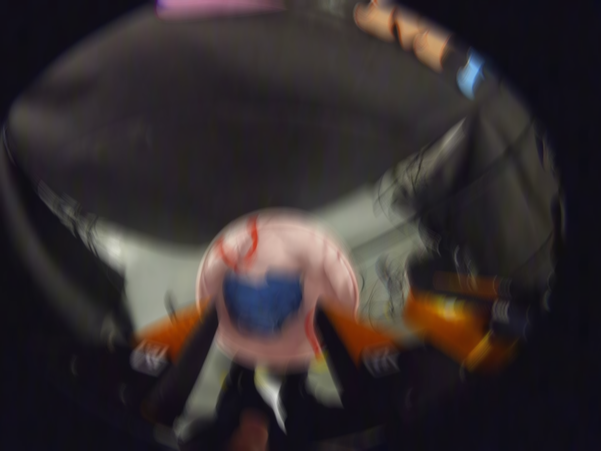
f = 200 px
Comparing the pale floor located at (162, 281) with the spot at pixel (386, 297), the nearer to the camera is the pale floor located at (162, 281).
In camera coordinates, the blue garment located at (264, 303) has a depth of 65.0 centimetres.
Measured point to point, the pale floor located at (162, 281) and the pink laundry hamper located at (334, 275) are 72.5 centimetres apart.
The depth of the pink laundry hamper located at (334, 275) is 50.4 centimetres.
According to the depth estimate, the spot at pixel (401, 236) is 118.3 centimetres from the camera.
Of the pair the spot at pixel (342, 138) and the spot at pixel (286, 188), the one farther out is the spot at pixel (286, 188).
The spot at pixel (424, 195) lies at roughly 118.6 centimetres from the camera.
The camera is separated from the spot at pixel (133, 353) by 4.9 centimetres.
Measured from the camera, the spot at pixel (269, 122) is 36.1 centimetres away.
